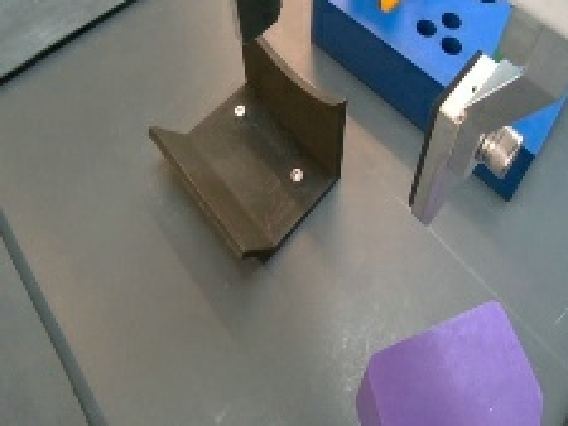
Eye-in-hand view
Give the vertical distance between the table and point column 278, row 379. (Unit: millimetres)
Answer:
0 mm
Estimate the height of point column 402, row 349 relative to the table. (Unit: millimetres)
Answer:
149 mm
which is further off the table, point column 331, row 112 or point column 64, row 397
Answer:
Point column 331, row 112
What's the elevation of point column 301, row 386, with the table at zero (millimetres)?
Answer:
0 mm
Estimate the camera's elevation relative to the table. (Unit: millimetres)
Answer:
283 mm
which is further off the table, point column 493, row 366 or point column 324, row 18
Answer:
Point column 493, row 366
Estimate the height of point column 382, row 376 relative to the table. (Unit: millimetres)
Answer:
150 mm
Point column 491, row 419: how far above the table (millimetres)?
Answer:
150 mm
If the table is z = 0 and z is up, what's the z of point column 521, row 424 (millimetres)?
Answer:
150 mm
